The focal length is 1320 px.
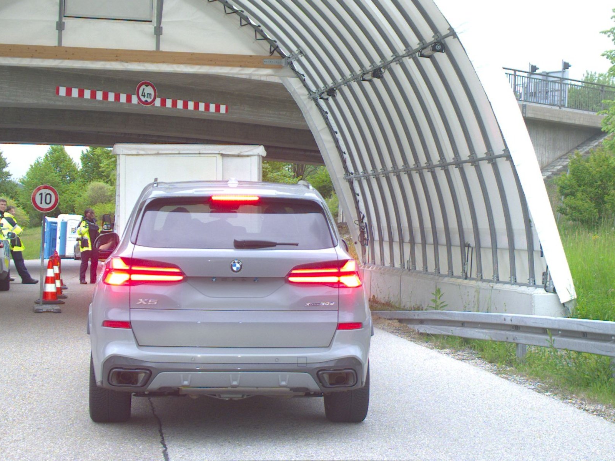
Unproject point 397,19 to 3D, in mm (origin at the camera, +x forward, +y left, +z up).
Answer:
(19606, -1341, 3127)

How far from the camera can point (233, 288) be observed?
8.58 m

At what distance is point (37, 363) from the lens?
13136 mm

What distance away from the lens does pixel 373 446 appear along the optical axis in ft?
28.6

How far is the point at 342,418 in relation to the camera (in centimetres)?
925

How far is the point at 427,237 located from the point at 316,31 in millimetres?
4274

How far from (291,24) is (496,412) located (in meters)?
15.7

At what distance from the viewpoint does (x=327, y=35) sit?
77.5ft

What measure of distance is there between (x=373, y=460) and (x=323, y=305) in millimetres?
1045

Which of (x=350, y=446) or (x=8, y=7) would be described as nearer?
(x=350, y=446)

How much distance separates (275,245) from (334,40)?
1501cm

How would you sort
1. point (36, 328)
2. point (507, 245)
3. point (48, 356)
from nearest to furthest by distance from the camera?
point (48, 356) → point (36, 328) → point (507, 245)

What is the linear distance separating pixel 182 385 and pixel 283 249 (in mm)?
1094

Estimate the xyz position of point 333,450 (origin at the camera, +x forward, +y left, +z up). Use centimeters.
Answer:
(850, -17, -141)

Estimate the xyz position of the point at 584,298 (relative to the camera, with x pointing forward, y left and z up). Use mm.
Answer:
(16978, -3574, -867)

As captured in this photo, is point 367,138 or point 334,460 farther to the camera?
point 367,138

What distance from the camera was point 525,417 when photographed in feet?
32.9

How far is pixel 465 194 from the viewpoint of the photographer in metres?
20.4

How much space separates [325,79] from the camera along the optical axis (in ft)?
84.8

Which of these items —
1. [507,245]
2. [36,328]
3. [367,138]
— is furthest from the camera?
[367,138]

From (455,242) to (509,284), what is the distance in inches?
116

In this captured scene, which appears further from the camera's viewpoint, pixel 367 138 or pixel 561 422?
pixel 367 138

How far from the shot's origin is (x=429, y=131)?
21.1 metres
